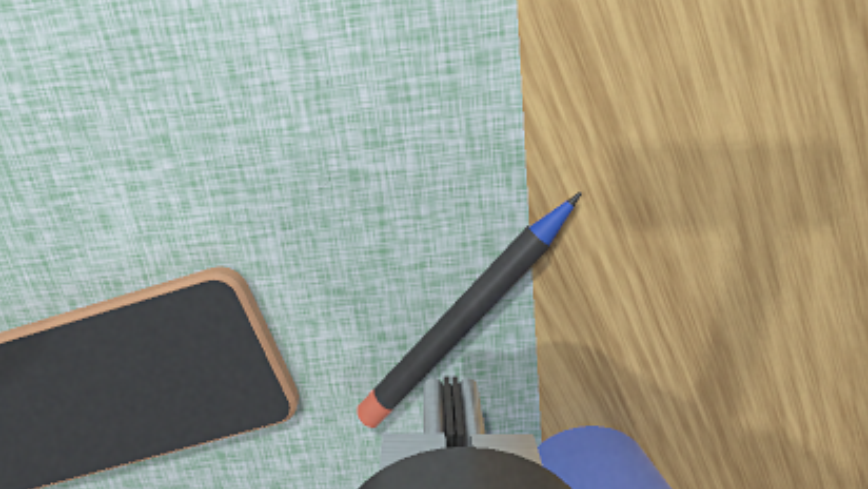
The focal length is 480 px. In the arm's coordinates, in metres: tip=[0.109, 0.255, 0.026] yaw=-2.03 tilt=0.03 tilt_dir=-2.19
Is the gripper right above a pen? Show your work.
Pen: pixel (464, 315)
Going straight down, the gripper lands at: (445, 355)
Gap right in the picture ≈ 0.007 m
Gap up in the picture ≈ 0.018 m
Picture right, in the arm's axes = (cos(yaw), sin(yaw)) = (cos(-2.03), sin(-2.03)) = (-0.443, -0.896)
Picture up, in the arm's axes = (-sin(yaw), cos(yaw)) = (0.896, -0.443)
Move = gap right × picture right + gap up × picture up = 0.007 × (-0.443, -0.896) + 0.018 × (0.896, -0.443) = (0.013, -0.014) m
New position = tip + move = (0.109, 0.255) + (0.013, -0.014) = (0.122, 0.241) m
Length of the move = √(0.013² + (-0.014)²) = 0.019 m
Lined up (within 0.02 m)? 0.019 < 0.02, so yes
